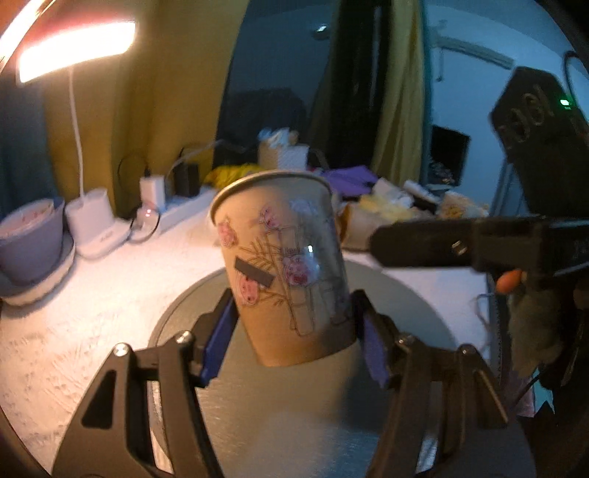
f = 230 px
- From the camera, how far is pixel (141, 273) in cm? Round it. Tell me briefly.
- The camera is separated from pixel (141, 273) by 24 centimeters.
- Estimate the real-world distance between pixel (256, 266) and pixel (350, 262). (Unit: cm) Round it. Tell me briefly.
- The vector from pixel (256, 266) to pixel (350, 262) has a length of 24 centimeters.
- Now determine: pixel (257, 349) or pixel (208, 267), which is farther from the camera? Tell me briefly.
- Comparing pixel (257, 349) with pixel (208, 267), the object at greater depth is pixel (208, 267).
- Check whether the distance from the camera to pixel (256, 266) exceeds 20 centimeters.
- no
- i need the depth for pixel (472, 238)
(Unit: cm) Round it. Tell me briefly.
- From the viewpoint of this photo, pixel (472, 238) is 6 centimeters away.
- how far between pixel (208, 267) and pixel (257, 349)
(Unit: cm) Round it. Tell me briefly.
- Pixel (208, 267) and pixel (257, 349) are 20 centimeters apart.
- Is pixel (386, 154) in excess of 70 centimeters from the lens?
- yes
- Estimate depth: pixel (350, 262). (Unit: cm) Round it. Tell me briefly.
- In this image, the depth of pixel (350, 262) is roughly 31 centimeters.
